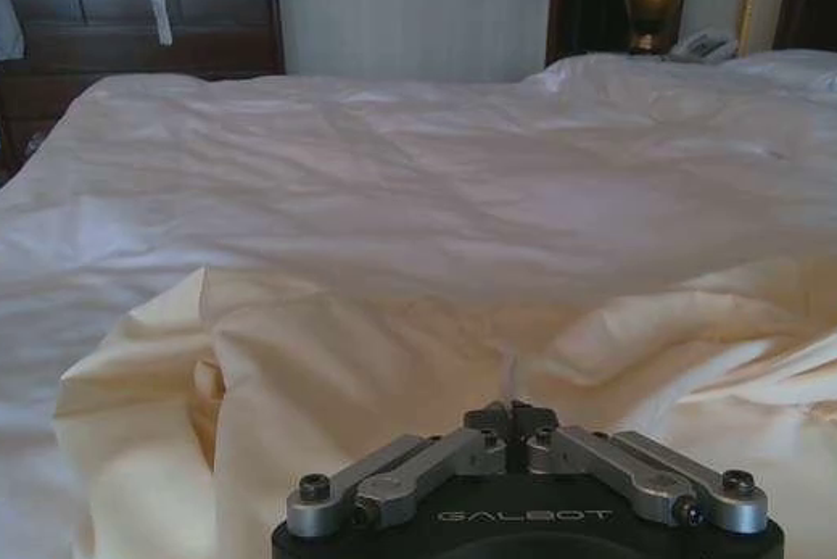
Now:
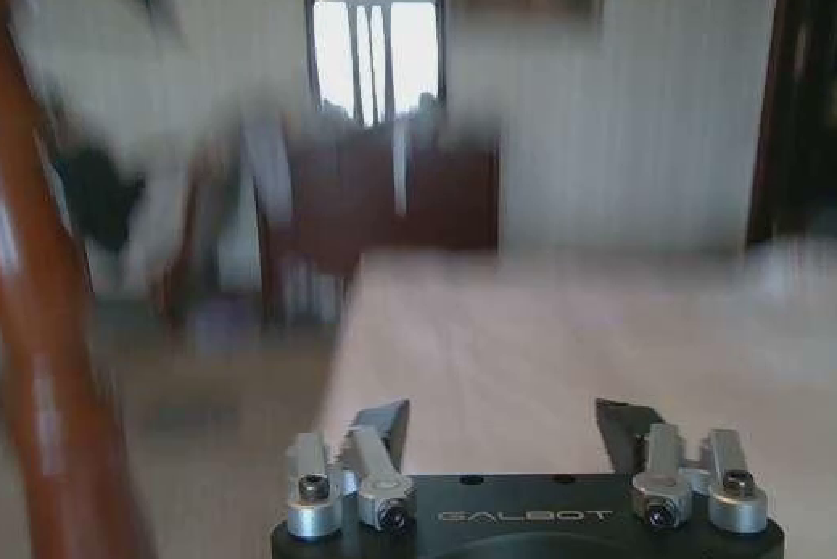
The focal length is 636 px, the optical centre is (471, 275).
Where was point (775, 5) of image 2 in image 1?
out of view
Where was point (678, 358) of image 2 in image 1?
[434, 123]
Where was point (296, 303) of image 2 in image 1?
hidden
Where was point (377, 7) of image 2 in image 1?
out of view
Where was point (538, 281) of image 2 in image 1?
[300, 79]
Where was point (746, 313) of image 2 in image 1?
[513, 101]
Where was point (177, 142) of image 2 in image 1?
out of view
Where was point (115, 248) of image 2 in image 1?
out of view
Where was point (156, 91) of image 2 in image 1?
out of view
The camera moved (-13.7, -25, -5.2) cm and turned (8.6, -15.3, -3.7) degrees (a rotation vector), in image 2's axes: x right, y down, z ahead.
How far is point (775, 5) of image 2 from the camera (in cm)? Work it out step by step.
Same point in image 1: out of view, so can't triangulate
Estimated depth ~ 343.9 cm
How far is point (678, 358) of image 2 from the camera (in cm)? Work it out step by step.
Same point in image 1: (434, 123)
Lens distortion: small
Without the rotation = (434, 123) rotated by (-8.6, 15.3, 3.7) degrees = (612, 223)
Shift in y = 223 - 358 = -135 px
Pixels from centre = 223 - 275 = -52 px
Depth = (focal length * move down - pixels from centre * move ahead) / shift = (636 * (-25) - (-52) * (-5.2)) / (-135) = (-15900 - 270.4) / (-135) = -16170.4 / (-135) = 119.8 cm
